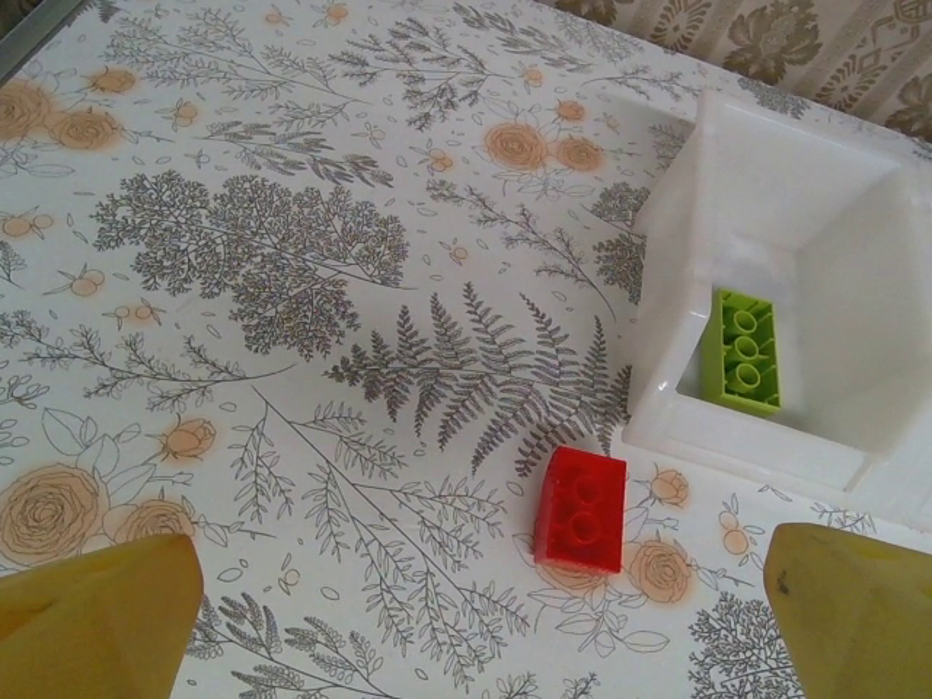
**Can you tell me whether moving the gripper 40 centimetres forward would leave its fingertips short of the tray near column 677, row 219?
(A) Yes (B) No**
B

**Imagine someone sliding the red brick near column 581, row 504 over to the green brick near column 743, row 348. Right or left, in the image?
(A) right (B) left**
A

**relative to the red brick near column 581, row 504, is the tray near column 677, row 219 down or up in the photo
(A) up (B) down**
A

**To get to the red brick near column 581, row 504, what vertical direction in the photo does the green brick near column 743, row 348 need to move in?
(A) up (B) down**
B

